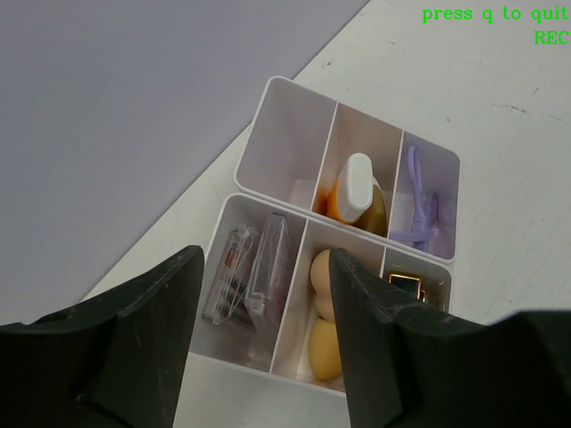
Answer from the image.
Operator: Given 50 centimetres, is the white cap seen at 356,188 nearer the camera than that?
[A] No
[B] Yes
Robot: [B]
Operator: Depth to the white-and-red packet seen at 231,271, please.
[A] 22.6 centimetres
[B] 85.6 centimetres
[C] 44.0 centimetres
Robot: [A]
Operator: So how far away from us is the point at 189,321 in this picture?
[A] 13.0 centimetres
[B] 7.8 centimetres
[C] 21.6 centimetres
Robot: [A]
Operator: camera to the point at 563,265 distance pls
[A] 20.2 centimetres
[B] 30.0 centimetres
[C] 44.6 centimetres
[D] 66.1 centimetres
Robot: [B]
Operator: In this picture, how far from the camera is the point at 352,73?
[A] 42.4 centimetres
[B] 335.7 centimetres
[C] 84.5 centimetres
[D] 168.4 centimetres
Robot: [A]
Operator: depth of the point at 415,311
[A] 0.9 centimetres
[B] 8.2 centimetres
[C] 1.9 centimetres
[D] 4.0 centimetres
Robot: [B]
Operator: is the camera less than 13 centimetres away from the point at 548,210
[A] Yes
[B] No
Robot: [B]
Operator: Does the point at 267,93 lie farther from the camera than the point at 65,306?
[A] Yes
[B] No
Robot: [B]
